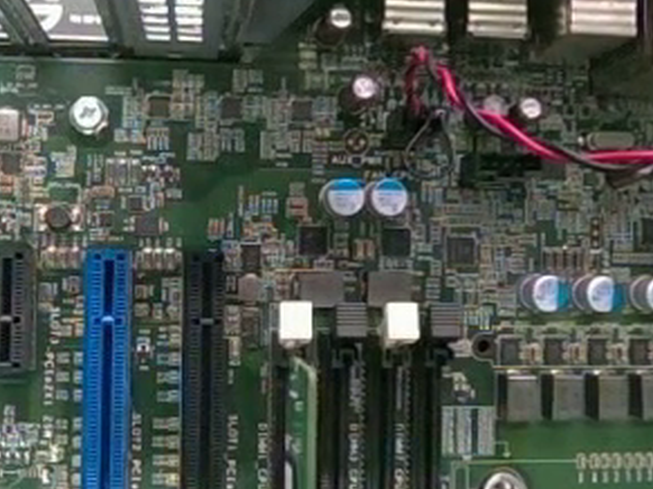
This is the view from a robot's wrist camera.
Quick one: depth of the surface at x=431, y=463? About 19.8 cm.
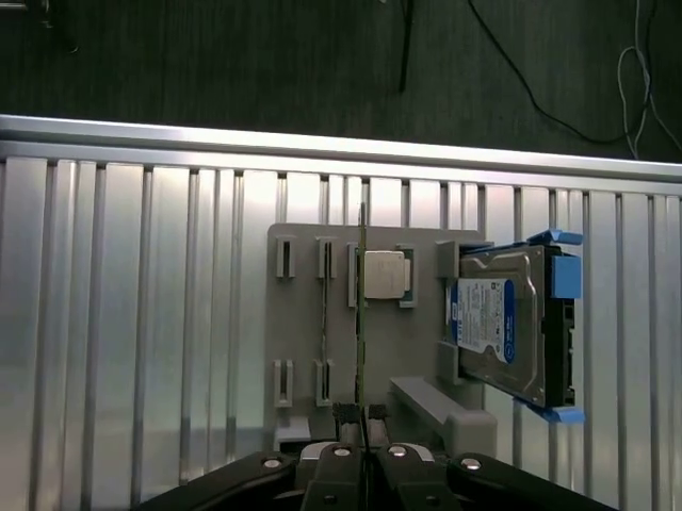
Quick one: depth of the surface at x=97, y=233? About 36.5 cm.
